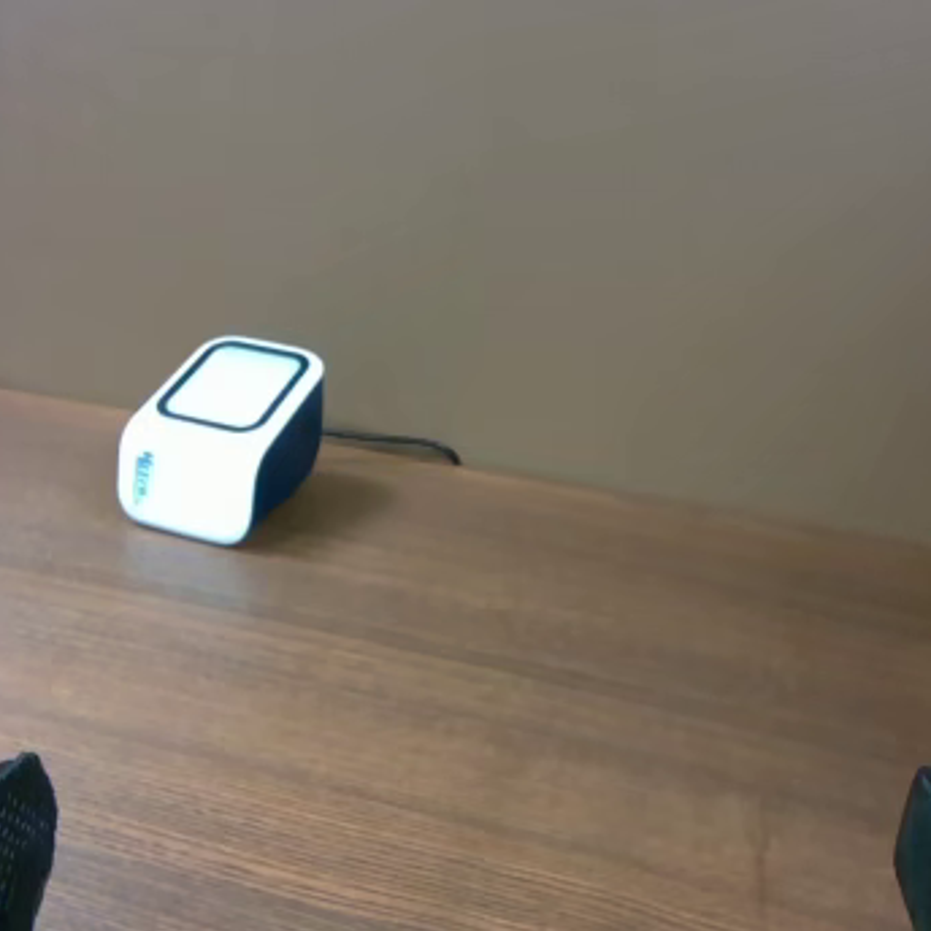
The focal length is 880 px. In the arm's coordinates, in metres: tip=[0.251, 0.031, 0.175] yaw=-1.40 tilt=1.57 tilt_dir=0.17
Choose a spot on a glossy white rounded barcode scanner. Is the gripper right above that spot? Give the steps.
Glossy white rounded barcode scanner: pixel (223, 437)
Going straight down, the gripper lands: below the picture
Gap right in the picture ≈ -0.135 m
Gap up in the picture ≈ 0.390 m
Picture right, in the arm's axes = (cos(yaw), sin(yaw)) = (cos(-1.40), sin(-1.40)) = (0.170, -0.985)
Picture up, in the arm's axes = (-sin(yaw), cos(yaw)) = (0.985, 0.170)
Move = gap right * picture right + gap up * picture up = -0.135 * (0.170, -0.985) + 0.390 * (0.985, 0.170) = (0.361, 0.199) m
Target = tip + move = (0.251, 0.031) + (0.361, 0.199) = (0.612, 0.230) m
Distance to move = sqrt(0.361^2 + 0.199^2) = 0.412 m
Lined up (within 0.02 m)? 0.412 >= 0.02, so no
